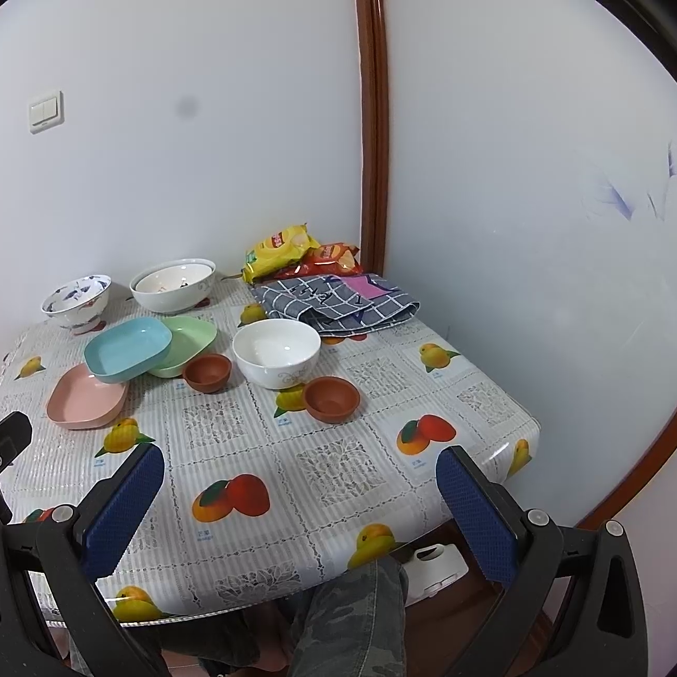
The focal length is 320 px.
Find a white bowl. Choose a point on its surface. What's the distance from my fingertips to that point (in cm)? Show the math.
Where the fingertips would meet: pixel (303, 443), depth: about 12.9 cm
White bowl: pixel (276, 352), depth: about 48.8 cm
Ahead = object depth - fingertip depth = 48.8 - 12.9 = 35.9 cm
Right of the fingertips: about -3.8 cm
Down from the fingertips: about -4.1 cm
Distance = sqrt(ahead^2 + right^2 + down^2) = sqrt(35.9^2 + (-3.8)^2 + (-4.1)^2) = 36.3 cm
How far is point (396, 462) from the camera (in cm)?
34.9
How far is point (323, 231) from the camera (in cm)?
83.8
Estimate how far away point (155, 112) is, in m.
0.514
